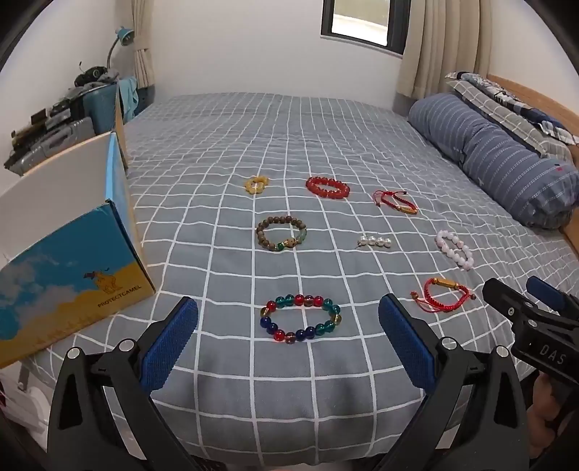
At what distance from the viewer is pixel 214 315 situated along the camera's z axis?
18.7 centimetres

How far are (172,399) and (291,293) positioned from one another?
151 mm

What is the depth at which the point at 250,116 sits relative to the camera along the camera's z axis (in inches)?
31.56

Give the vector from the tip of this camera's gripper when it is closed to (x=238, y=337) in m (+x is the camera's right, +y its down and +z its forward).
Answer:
(-0.043, 0.050, 0.044)

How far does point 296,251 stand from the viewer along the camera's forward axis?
0.26 meters

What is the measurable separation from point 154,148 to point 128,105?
631 millimetres

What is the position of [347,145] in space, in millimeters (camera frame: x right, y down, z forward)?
(178, -279, 616)

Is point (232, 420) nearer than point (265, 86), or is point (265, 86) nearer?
point (232, 420)

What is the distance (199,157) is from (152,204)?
0.21 m

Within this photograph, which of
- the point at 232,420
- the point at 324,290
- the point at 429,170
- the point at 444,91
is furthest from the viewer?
the point at 444,91

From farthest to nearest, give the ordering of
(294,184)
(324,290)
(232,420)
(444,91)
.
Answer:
1. (444,91)
2. (294,184)
3. (324,290)
4. (232,420)

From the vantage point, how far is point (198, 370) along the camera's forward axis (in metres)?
0.15

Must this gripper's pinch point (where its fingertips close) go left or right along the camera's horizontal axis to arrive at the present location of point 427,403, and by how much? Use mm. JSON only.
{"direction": "right", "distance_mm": 39}

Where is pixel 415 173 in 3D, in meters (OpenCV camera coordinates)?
(0.343, -0.176, 0.514)

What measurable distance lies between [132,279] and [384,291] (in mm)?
250

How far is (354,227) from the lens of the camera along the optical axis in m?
0.29

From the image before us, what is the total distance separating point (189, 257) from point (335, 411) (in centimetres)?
21.0

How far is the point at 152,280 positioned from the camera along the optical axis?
0.656 feet

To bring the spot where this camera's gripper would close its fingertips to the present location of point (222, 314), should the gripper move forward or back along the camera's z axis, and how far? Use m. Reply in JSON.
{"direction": "forward", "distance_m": 0.059}

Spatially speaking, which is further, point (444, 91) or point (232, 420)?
point (444, 91)

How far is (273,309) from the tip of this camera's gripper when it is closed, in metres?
0.08

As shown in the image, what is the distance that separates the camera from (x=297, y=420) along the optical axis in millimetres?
125

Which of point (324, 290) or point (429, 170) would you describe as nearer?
point (324, 290)

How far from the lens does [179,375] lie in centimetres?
13.9

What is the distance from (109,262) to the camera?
138mm

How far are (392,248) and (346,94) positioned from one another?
1.12 metres

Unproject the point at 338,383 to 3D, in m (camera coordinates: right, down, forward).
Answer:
(0.040, 0.115, 0.145)
